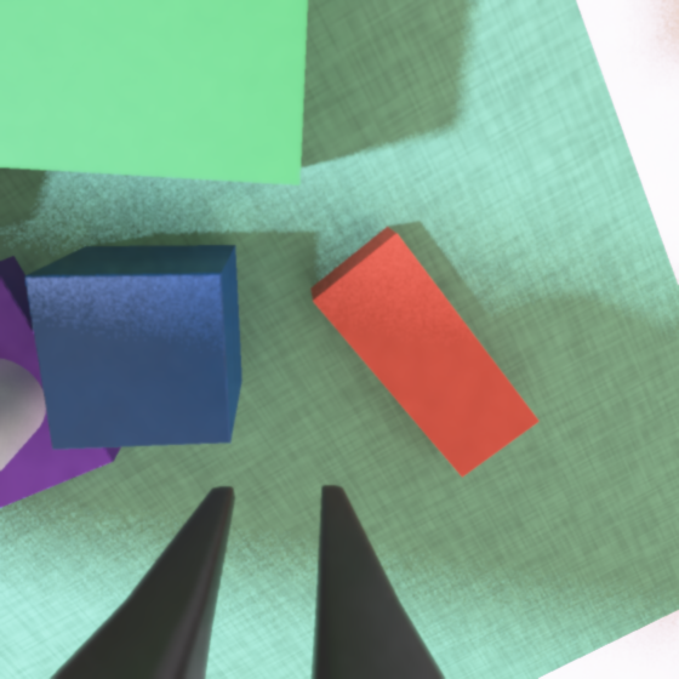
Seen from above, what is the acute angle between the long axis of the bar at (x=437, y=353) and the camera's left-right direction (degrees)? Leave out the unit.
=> 52
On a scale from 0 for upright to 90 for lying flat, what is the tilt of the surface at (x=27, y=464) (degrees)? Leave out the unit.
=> 90
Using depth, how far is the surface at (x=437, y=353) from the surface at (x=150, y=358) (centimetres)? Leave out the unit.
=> 9
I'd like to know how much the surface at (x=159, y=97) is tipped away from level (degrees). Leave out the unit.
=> 0
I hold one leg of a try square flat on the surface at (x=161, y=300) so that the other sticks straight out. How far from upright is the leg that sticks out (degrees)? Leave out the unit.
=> 0
